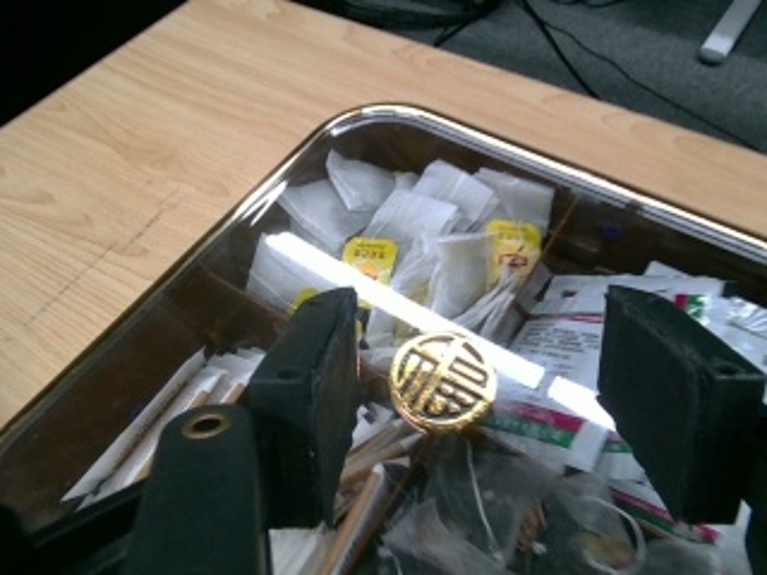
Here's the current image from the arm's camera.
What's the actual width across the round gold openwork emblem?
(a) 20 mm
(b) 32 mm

b

